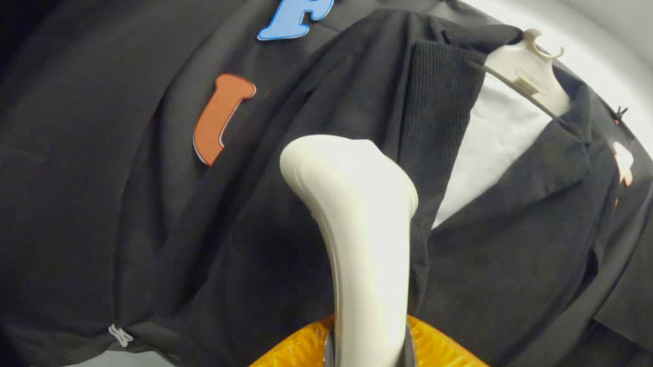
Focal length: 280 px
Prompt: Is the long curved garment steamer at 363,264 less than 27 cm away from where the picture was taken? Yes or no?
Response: yes

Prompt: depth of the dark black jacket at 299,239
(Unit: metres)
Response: roughly 0.209 m

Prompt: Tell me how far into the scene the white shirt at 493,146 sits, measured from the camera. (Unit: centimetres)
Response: roughly 21.9 cm

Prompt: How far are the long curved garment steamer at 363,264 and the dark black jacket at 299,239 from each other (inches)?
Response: roughly 4.2 in

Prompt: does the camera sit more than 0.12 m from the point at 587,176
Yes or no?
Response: yes

